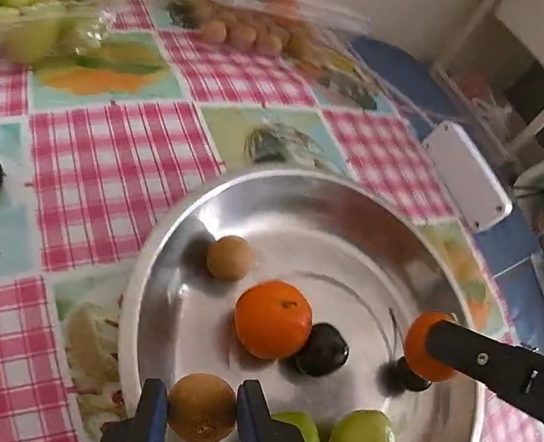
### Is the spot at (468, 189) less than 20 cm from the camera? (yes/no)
No.

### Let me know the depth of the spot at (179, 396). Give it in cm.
11.2 cm.

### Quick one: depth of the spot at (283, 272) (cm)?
24.1 cm.

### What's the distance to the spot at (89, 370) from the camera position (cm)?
16.2 cm.

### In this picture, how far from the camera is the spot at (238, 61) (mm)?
363 mm.

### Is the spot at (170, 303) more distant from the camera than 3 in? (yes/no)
Yes.

